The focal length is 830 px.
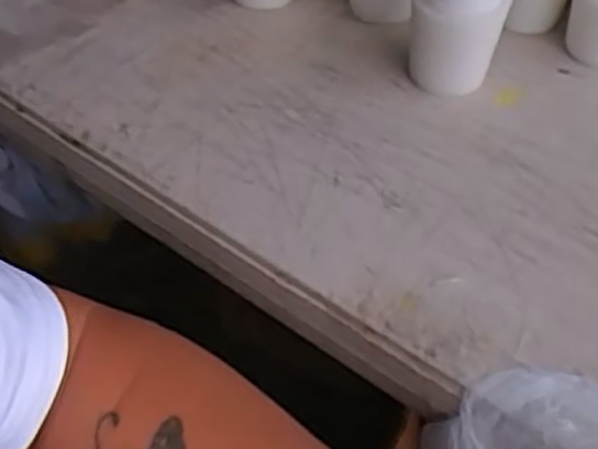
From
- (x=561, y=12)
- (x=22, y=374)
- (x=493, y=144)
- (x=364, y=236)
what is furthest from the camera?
(x=561, y=12)

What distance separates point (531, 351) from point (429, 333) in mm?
49

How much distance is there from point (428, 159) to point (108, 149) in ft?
0.618

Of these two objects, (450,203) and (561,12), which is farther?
(561,12)

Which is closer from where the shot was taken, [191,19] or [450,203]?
[450,203]

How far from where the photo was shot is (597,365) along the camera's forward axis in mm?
395

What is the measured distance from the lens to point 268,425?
0.354 m

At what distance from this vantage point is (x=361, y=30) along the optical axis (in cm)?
56.2

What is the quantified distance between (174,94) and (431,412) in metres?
0.247

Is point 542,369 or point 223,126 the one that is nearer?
point 542,369

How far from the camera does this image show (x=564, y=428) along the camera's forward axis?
0.377 metres

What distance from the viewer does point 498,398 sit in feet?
1.271

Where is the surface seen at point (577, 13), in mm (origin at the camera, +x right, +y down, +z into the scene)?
(178, -135, 525)

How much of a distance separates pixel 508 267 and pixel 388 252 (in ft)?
0.204

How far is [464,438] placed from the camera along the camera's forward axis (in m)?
0.397

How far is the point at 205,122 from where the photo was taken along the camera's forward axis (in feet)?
1.643

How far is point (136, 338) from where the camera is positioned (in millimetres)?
366

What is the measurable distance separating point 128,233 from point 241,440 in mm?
583

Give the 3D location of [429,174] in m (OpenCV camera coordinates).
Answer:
(0.075, -0.029, 0.474)

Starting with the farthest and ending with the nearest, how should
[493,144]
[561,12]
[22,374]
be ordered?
[561,12] > [493,144] > [22,374]

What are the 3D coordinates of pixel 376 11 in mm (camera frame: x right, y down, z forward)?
(52, -144, 556)

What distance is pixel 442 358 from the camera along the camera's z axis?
0.400 m

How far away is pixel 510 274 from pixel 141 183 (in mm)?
212
